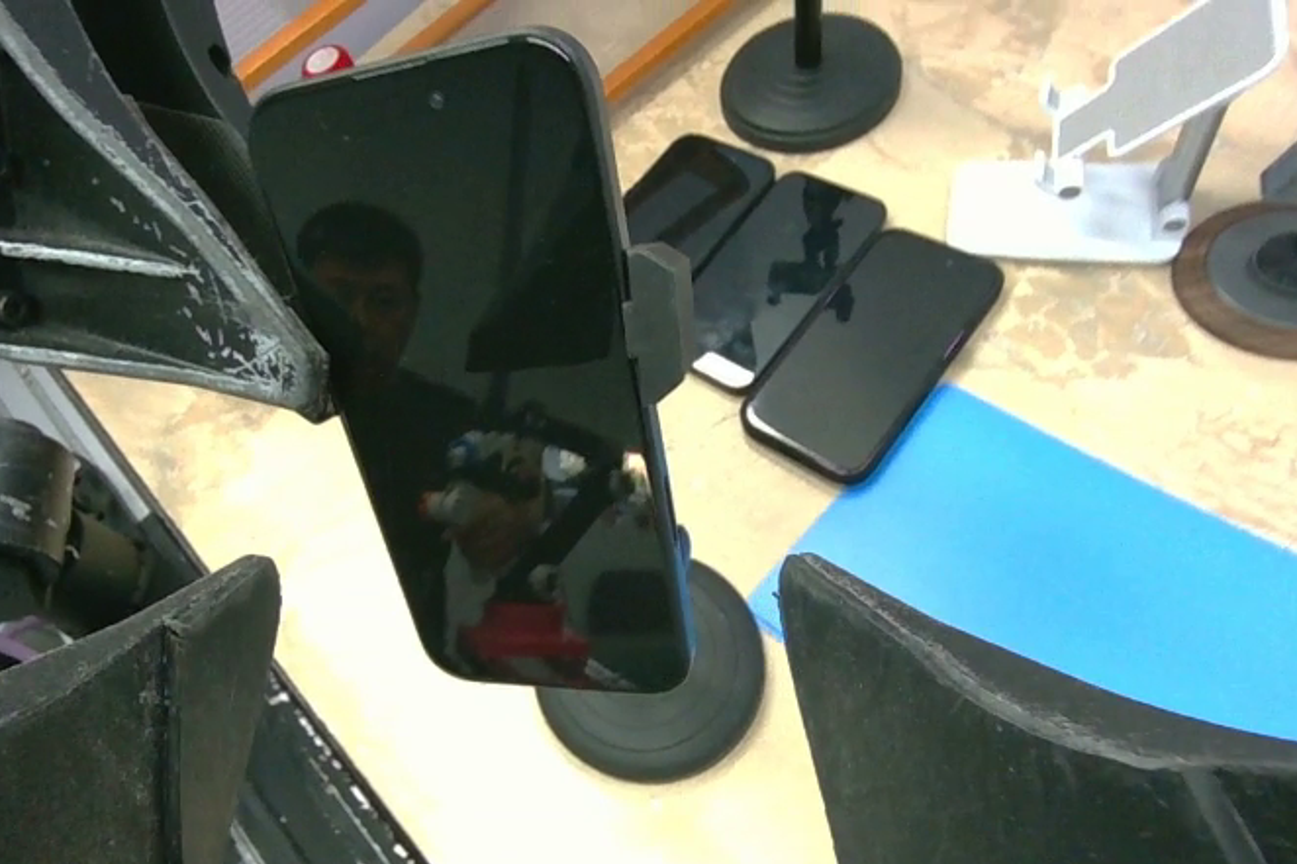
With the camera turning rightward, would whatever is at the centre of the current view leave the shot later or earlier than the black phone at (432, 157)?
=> later
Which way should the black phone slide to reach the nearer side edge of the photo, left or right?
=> left
